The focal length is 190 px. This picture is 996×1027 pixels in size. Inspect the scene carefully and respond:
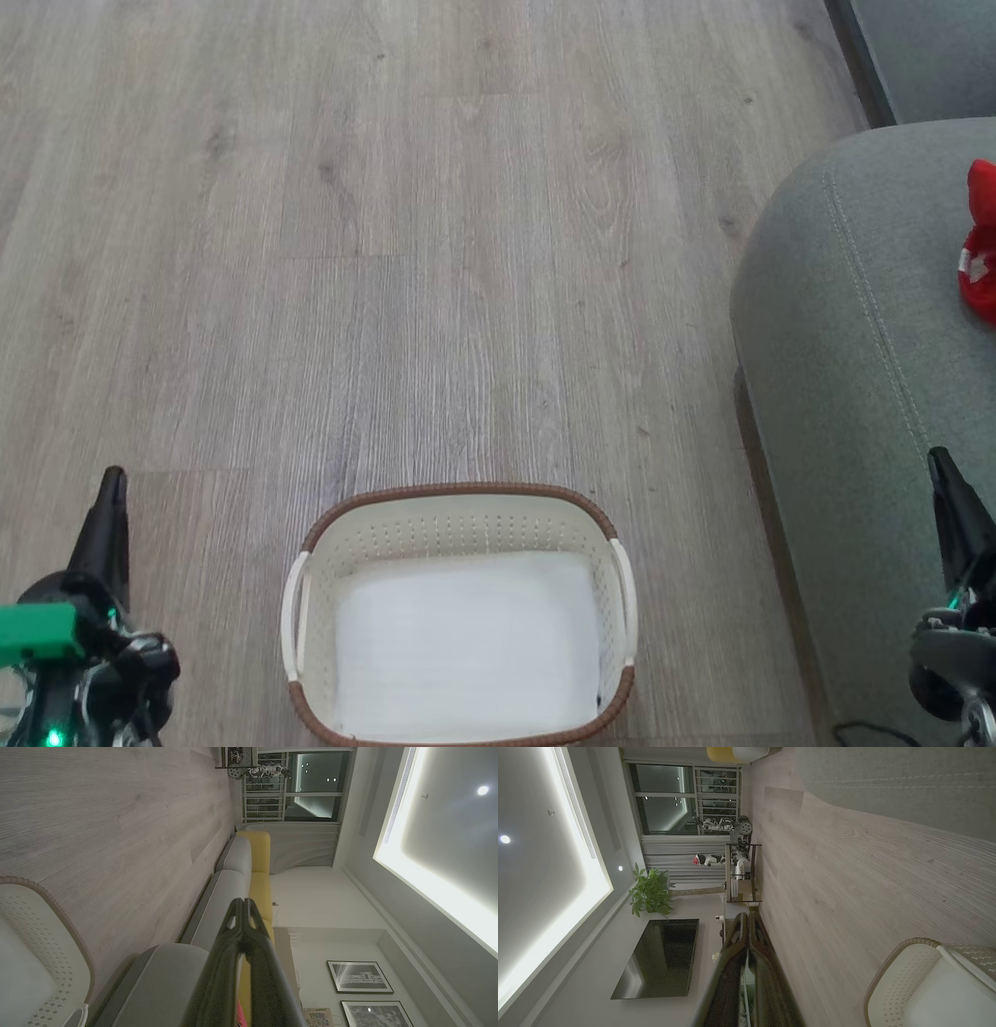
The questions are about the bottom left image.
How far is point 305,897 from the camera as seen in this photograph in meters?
3.211

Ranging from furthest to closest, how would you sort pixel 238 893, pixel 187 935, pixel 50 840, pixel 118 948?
1. pixel 238 893
2. pixel 187 935
3. pixel 118 948
4. pixel 50 840

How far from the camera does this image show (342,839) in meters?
3.854

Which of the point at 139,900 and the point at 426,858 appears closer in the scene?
the point at 139,900

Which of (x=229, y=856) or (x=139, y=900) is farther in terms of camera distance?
(x=229, y=856)

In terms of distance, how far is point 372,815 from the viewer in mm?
3304

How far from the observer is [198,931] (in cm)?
116.3

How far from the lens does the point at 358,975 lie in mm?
2274

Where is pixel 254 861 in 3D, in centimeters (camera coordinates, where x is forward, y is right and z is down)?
(321.9, 11.3, -32.2)

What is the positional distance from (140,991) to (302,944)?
8.034ft

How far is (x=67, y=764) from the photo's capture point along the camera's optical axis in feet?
1.550

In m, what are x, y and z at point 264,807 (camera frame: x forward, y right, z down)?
(3.938, 0.357, -1.516)

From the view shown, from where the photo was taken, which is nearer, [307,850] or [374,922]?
[374,922]

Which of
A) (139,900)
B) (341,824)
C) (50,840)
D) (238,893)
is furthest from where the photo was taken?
(341,824)

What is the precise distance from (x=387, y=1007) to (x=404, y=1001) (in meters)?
0.240

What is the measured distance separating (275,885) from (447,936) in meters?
2.358

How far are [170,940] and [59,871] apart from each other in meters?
0.728

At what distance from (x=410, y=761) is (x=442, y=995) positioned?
9.631ft

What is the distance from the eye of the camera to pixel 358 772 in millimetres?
3281

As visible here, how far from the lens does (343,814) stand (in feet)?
11.977

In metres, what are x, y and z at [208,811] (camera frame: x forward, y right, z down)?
(1.848, -0.380, -0.677)

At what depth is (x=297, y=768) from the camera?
360.5 cm

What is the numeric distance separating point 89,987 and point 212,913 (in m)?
0.947
